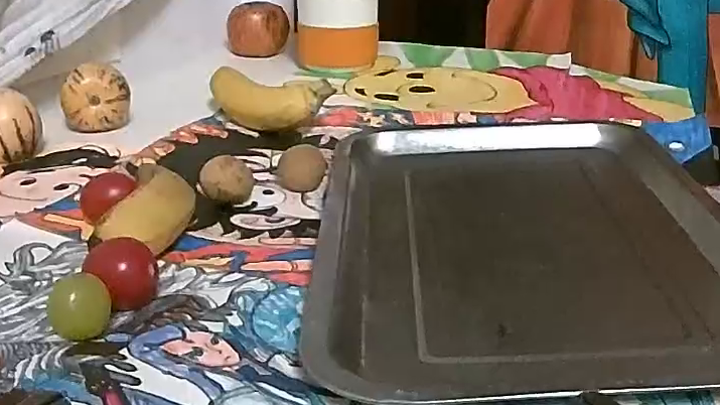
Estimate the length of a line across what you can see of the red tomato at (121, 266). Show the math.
True size ~ 3.2 cm
Opposite edges: (101, 242), (150, 302)
Size in pixels = sqrt((150 - 101)**2 + (302 - 242)**2) = 77 px
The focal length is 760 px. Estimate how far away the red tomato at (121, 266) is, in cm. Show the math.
Depth = focal length * true size / size in pixels = 760 * 3.2 / 77 = 31.6 cm
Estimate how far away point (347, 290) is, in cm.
31.7
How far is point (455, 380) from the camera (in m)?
0.258
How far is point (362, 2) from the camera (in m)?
0.693
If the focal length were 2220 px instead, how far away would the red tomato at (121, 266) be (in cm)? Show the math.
Depth = focal length * true size / size in pixels = 2220 * 3.2 / 77 = 92.3 cm
